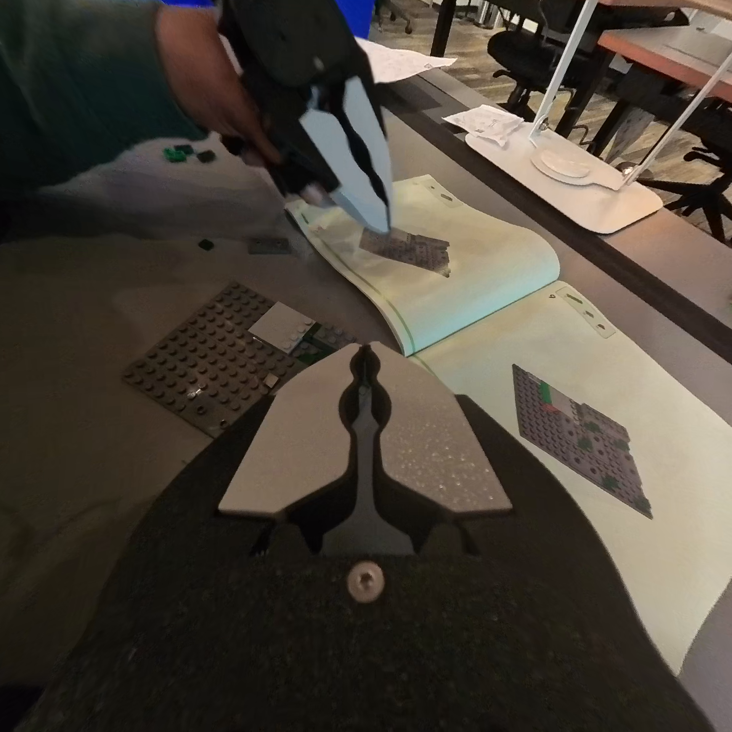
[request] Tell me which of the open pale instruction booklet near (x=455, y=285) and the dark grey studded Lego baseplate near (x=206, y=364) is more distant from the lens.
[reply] The open pale instruction booklet is further.
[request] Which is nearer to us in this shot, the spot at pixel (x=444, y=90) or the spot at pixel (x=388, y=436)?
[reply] Closer: the spot at pixel (x=388, y=436)
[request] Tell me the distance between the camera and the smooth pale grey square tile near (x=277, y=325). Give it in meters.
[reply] Depth: 0.207 meters.
